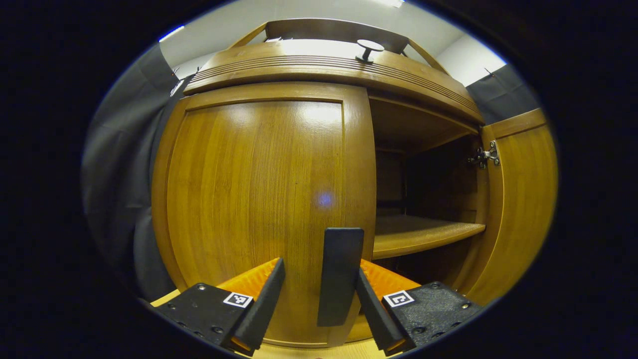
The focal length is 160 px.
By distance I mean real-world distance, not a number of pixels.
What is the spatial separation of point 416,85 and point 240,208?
296 mm

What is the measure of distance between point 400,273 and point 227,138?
0.68m

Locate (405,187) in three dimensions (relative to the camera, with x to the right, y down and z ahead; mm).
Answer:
(312, 22, 504)

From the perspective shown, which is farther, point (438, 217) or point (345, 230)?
point (438, 217)

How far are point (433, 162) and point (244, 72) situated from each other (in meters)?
0.49

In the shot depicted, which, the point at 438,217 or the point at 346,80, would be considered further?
the point at 438,217

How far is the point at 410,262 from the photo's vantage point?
414 millimetres

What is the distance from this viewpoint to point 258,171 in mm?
148

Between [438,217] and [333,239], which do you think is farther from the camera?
[438,217]

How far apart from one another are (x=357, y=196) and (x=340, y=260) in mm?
70

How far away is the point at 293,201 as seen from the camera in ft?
0.48

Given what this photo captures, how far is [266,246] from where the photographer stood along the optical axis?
14.1 cm

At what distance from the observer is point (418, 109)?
0.18 metres

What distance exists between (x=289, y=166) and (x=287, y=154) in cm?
1.3

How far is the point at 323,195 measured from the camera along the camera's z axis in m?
0.15

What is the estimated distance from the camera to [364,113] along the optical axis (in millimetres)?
159

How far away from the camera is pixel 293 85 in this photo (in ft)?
0.51

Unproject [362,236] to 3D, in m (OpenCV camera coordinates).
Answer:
(0.034, 0.047, 0.113)

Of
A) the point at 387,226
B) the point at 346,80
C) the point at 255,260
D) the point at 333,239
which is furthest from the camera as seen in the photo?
the point at 387,226

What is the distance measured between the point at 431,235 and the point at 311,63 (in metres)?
0.35

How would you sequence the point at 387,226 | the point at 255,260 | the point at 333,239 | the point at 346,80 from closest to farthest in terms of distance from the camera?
the point at 333,239
the point at 255,260
the point at 346,80
the point at 387,226

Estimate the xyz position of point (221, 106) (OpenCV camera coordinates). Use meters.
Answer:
(-0.120, -0.106, 0.150)

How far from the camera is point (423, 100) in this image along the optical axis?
0.17 metres
